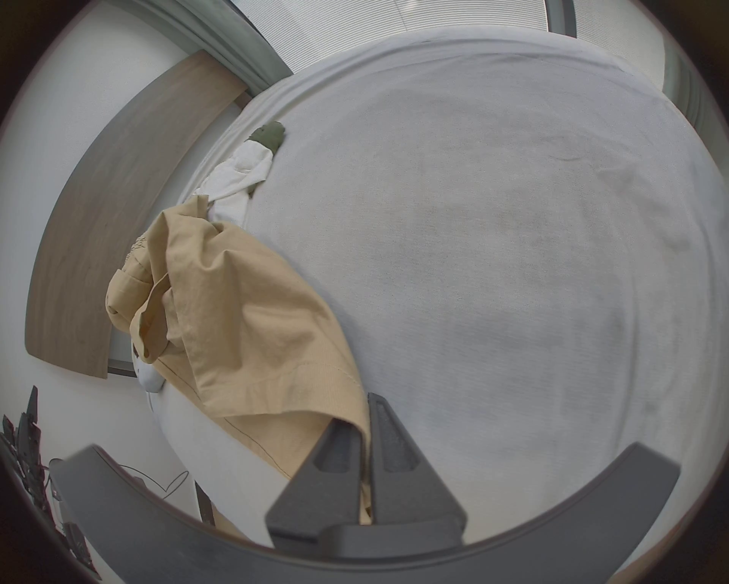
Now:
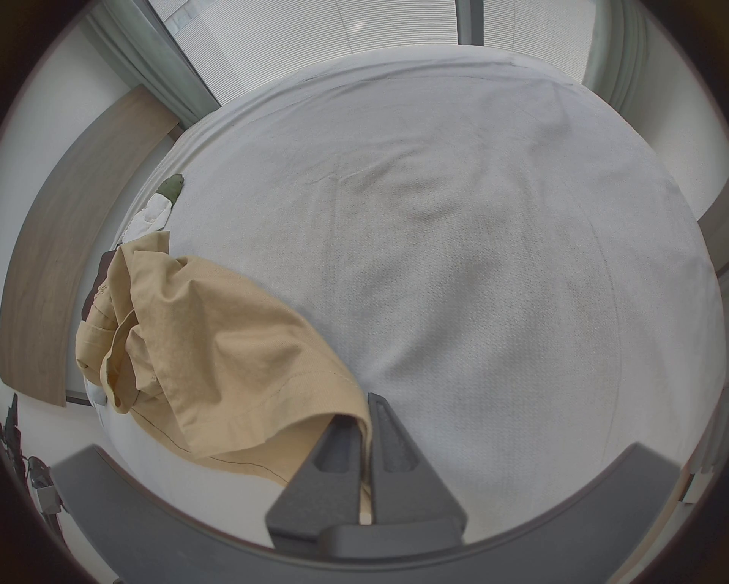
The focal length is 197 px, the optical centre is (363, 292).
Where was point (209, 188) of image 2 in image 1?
[348, 133]
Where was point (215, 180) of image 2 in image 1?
[355, 124]
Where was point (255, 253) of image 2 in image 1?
[517, 234]
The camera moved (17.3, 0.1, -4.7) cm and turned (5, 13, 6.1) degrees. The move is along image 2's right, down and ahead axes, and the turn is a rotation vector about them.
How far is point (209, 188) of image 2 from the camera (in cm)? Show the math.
In image 1: (348, 133)
Lens distortion: too large to triangulate
Depth ~ 25.5 cm
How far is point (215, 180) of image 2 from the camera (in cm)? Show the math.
In image 1: (355, 124)
Lens distortion: too large to triangulate
Depth ~ 26.0 cm
